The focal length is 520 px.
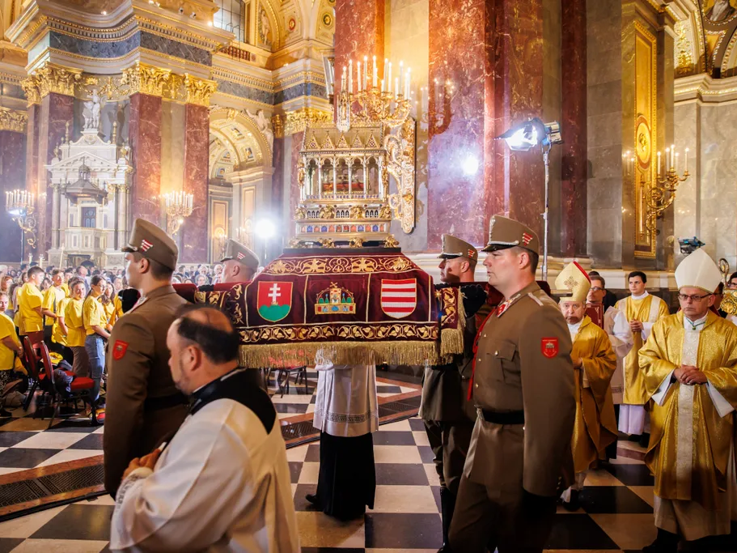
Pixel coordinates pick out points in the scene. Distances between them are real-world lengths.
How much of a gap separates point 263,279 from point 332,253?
18.1 inches

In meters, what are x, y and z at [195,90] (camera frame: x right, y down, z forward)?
(-5.97, -6.41, 17.84)

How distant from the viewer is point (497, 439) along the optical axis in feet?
8.05

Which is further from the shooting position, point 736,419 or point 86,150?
point 86,150

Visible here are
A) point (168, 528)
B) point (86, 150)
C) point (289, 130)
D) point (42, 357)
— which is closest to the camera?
point (168, 528)

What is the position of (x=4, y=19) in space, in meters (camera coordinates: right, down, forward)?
(-14.79, -10.45, 20.83)

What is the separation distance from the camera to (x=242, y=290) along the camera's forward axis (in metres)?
2.94

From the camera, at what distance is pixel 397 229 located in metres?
8.49

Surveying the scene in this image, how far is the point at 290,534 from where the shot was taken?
171 centimetres

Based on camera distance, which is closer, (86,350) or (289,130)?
(86,350)

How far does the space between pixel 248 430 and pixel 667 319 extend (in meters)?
3.36

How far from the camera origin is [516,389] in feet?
8.04

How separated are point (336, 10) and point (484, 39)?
291cm

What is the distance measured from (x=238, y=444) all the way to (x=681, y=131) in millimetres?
18372

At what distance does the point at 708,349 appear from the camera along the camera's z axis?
355cm

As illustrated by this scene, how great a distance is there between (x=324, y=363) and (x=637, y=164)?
8.78 meters

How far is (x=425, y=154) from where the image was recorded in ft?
26.6

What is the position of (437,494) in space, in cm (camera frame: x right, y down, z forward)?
(57, 182, 437)

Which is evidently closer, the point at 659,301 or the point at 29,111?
the point at 659,301

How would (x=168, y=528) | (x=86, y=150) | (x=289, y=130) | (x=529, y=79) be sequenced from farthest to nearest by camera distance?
1. (x=289, y=130)
2. (x=86, y=150)
3. (x=529, y=79)
4. (x=168, y=528)

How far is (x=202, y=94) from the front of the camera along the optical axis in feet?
59.5

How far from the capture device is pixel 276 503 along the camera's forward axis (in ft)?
5.51

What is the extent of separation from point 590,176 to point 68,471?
8.98 m
